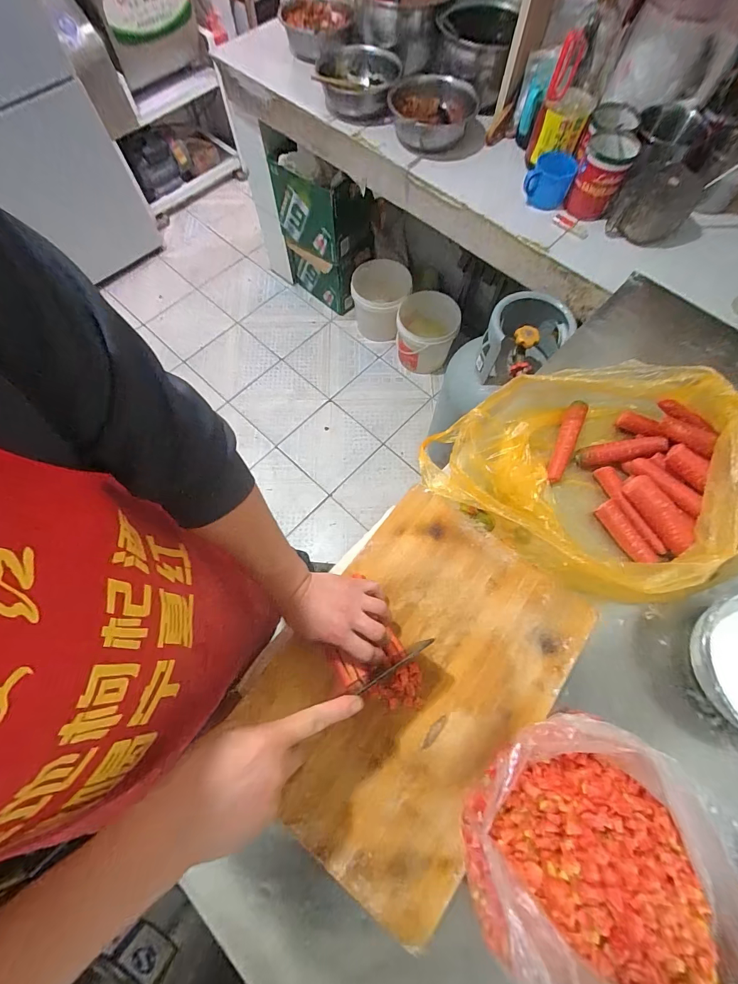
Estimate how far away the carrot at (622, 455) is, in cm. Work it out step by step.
Opposite edges: (575, 460), (668, 442)
True span ≈ 15.0 cm
Span in the image = sqrt((668 - 575)^2 + (460 - 442)^2) = 95 px
Focal length ≈ 380 px
Distance from the camera = focal length * true span / span in the image = 380 * 15.0 / 95 = 60.0 cm
